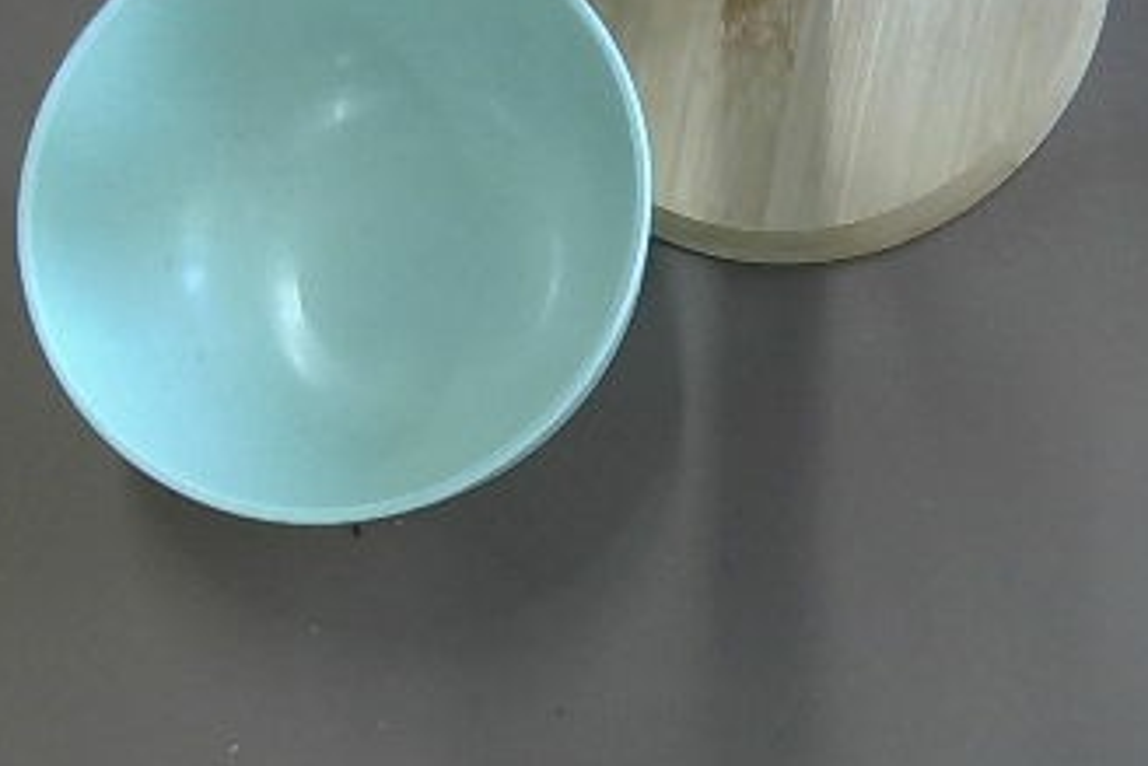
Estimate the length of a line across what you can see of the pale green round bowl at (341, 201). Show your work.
Actual size ≈ 13.4 cm
Edges: (19, 209), (649, 209)
Apparent size = 649 - 19 = 630 px
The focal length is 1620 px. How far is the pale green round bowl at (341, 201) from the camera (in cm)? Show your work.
Distance from the camera = focal length * actual size / apparent size = 1620 * 13.4 / 630 = 34.5 cm
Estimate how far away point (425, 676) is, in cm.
38.0
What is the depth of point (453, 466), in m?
0.343
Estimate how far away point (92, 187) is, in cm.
35.3
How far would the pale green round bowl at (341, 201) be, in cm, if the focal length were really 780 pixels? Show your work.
Distance from the camera = focal length * actual size / apparent size = 780 * 13.4 / 630 = 16.6 cm
